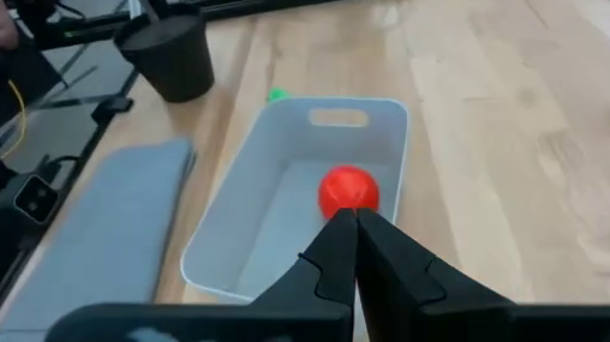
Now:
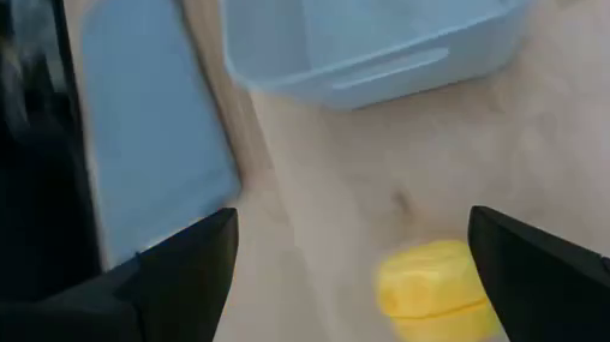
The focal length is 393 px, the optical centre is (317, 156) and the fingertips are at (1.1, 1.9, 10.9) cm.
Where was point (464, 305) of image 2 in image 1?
out of view
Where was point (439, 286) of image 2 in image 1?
out of view
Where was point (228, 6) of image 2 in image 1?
[206, 217]
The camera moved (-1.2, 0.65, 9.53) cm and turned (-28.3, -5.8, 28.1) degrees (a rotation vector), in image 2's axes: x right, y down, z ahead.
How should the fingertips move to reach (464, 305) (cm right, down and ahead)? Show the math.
Same point in image 1: out of view, so can't triangulate
Depth by eye ≈ 17.9 cm
Right of the camera = (x − centre x) × depth / focal length = (464 − 317) × 17.9 / 393 = 6.7 cm
Down from the camera = (y − centre y) × depth / focal length = (305 − 156) × 17.9 / 393 = 6.8 cm
From the fingertips = (right, down, depth) − fingertips = (6.7, 6.8, 17.9) − (1.1, 1.9, 10.9) = (5.6, 4.9, 7.0) cm
Between the fingers? no
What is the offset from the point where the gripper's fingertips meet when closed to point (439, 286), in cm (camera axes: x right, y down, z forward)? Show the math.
Same point in image 1: out of view, so can't triangulate
Depth by eye ≈ 18.0 cm
Right of the camera = (x − centre x) × depth / focal length = (439 − 317) × 18.0 / 393 = 5.6 cm
Down from the camera = (y − centre y) × depth / focal length = (286 − 156) × 18.0 / 393 = 6.0 cm
From the fingertips = (right, down, depth) − fingertips = (5.6, 6.0, 18.0) − (1.1, 1.9, 10.9) = (4.5, 4.1, 7.1) cm
Between the fingers? no
